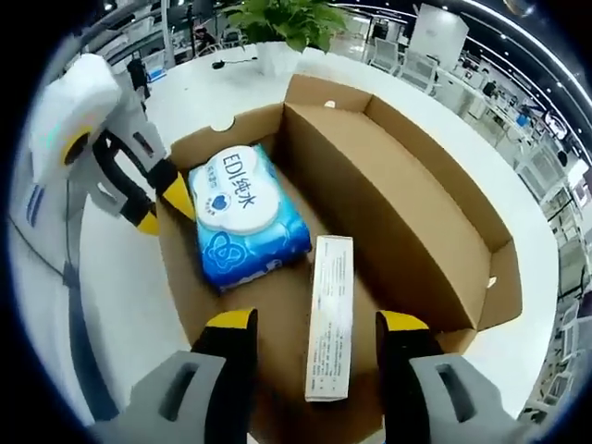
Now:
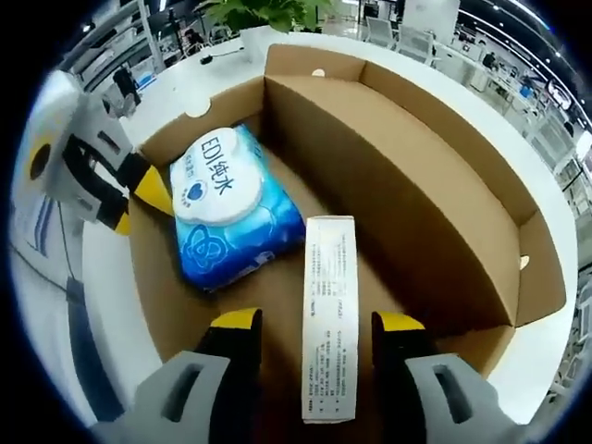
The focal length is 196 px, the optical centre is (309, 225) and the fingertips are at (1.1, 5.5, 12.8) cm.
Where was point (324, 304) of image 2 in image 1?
[327, 307]
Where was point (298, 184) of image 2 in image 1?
[305, 204]
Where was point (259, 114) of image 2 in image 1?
[274, 136]
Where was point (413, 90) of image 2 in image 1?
[412, 128]
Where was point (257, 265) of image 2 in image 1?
[266, 271]
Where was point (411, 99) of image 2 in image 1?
[409, 136]
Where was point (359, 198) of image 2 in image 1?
[356, 223]
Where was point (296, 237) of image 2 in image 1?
[302, 250]
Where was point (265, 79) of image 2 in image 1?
[284, 106]
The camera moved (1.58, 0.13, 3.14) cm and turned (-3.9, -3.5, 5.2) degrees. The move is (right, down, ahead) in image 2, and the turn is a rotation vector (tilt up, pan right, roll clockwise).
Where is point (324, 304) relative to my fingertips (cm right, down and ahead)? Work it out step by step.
In image 1: (327, 307)
Lens distortion: small
Without the rotation = (327, 307) rotated by (3.9, 3.5, -5.2) degrees = (345, 290)
Parallax in x = 345 - 324 = 21 px
Pixels from centre = 345 - 309 = 36 px
Depth = (focal length * move right - pixels from centre * move ahead) / parallax = (196 * 1.58 - 36 * 3.14) / 21 = (309.68 - 113.04) / 21 = 196.64 / 21 = 9.4 cm
Right of the camera ~ 0.8 cm
Down from the camera ~ 4.0 cm
From the fingertips = (right, down, depth) - fingertips = (0.8, 4.0, 9.4) - (1.1, 5.5, 12.8) = (-0.3, -1.5, -3.4) cm
Would closing now pinch that exact spot? maybe
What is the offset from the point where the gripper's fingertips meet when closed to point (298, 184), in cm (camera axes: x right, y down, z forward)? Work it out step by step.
In image 1: (305, 204)
Lens distortion: too large to triangulate
Depth ~ 19.8 cm
Right of the camera = (x - centre x) * depth / focal length = (298 - 309) * 19.8 / 196 = -1.1 cm
Down from the camera = (y - centre y) * depth / focal length = (184 - 225) * 19.8 / 196 = -4.1 cm
From the fingertips = (right, down, depth) - fingertips = (-1.1, -4.1, 19.8) - (1.1, 5.5, 12.8) = (-2.2, -9.6, 7.0) cm
Would closing now pinch that exact spot? no
